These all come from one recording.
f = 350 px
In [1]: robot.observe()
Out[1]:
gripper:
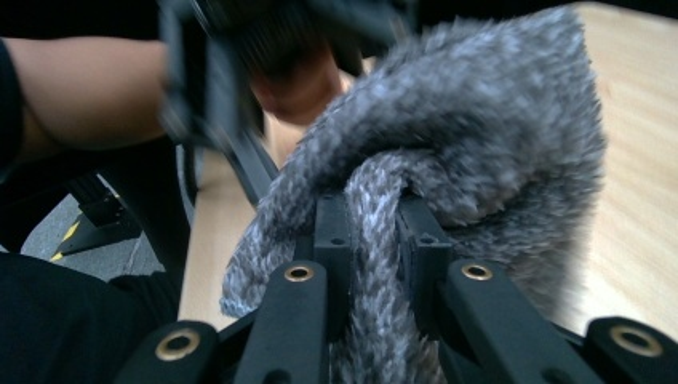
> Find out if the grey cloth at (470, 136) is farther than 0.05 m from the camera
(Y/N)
Y.
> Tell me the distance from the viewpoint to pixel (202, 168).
That's 0.367 m.
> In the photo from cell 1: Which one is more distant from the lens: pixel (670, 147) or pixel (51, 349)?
Looks like pixel (670, 147).
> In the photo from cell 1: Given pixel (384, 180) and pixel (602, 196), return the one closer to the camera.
Pixel (384, 180) sits closer.
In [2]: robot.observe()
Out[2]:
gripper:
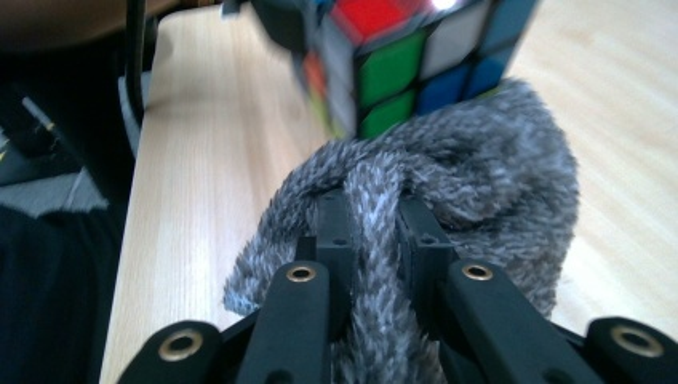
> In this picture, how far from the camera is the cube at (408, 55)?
0.097 m from the camera.
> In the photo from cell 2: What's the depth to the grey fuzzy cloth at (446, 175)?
About 0.097 m.
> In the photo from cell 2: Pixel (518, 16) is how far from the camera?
Around 0.102 m.
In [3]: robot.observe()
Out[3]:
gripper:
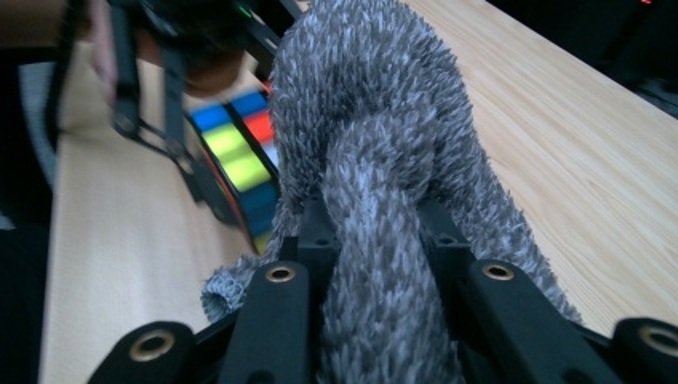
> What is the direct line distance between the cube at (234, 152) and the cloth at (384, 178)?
0.087 m or so.
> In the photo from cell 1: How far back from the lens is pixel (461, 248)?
Maybe 0.096 m.
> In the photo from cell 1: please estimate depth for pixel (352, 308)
It's roughly 0.075 m from the lens.
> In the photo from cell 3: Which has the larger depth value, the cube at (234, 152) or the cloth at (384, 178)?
I'd go with the cube.
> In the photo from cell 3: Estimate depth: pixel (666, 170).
Estimated at 0.330 m.
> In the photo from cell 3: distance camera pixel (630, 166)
The camera is 0.329 m from pixel (630, 166).
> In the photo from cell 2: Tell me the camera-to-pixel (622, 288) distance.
Maybe 0.175 m.
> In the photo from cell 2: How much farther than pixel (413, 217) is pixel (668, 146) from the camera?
Roughly 0.154 m farther from the camera.
